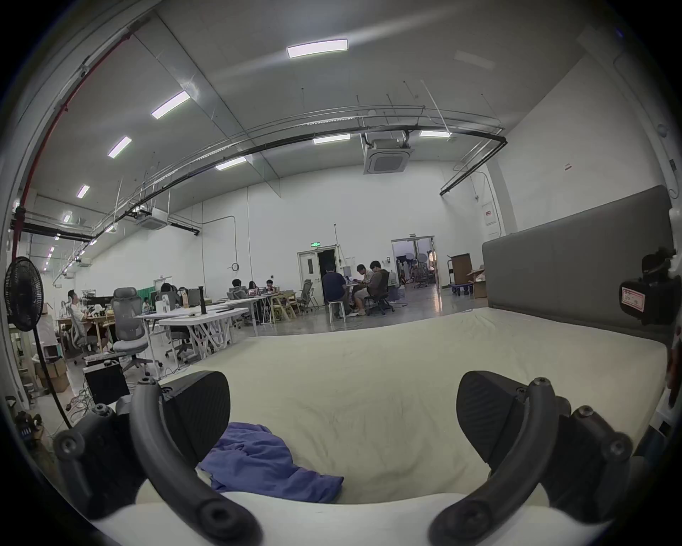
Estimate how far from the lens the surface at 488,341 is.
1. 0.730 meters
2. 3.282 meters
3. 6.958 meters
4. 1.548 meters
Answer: 1
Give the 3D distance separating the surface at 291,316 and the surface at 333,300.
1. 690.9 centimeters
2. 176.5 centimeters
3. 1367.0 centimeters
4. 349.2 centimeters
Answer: 2
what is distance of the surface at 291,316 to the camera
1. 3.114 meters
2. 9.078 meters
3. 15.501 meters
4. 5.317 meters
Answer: 4
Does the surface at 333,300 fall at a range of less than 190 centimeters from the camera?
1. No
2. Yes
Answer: 1
